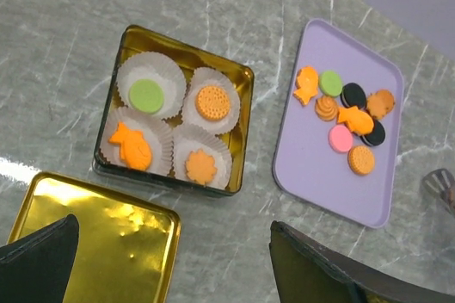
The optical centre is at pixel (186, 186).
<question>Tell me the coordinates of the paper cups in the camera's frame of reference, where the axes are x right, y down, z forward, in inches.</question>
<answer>(-1.4, -5.2, 16.5)</answer>
